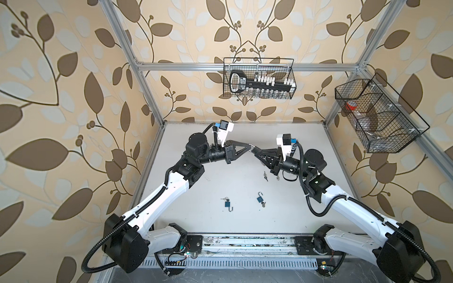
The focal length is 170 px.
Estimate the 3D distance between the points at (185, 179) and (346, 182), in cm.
87.8
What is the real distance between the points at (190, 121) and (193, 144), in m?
0.76
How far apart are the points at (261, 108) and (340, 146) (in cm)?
57.5
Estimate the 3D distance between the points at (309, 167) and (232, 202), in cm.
47.1
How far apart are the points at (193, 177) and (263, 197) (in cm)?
48.0
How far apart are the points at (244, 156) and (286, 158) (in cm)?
14.8
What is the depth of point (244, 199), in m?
0.88
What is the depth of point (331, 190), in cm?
54.4
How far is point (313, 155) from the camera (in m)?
0.56
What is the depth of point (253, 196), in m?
0.90
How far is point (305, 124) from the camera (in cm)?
124.6
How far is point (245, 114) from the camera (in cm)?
122.3
